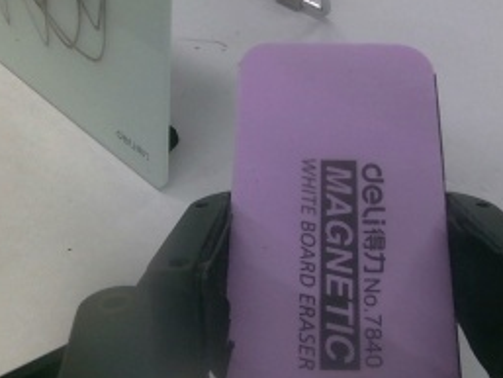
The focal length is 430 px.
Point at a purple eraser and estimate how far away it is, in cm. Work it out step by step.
Position in the image: (343, 359)
Edge pixels: (231, 238), (447, 238)
Size in the image = 447 - 231 = 216 px
Real size ≈ 4.1 cm
Depth = focal length · real size / size in the image = 430 · 4.1 / 216 = 8.2 cm
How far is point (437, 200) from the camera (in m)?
0.083
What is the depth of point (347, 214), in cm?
8.2
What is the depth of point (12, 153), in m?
0.200
